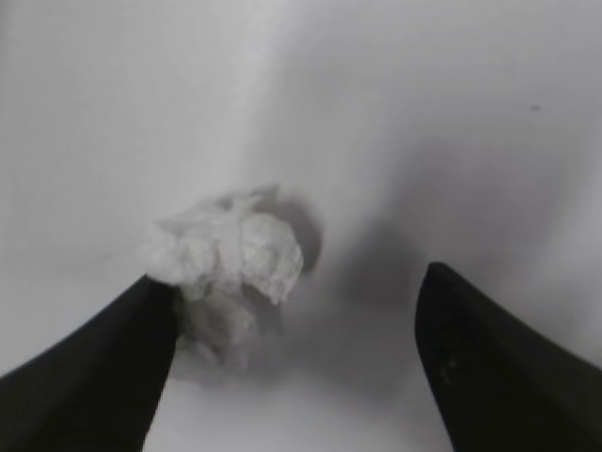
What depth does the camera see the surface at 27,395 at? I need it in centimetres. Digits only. 6.8
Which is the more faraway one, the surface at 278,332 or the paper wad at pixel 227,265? surface at 278,332
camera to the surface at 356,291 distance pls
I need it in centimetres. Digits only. 13.7
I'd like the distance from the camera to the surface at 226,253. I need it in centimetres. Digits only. 11.6
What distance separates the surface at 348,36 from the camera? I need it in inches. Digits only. 4.6
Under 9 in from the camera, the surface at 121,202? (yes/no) Yes.
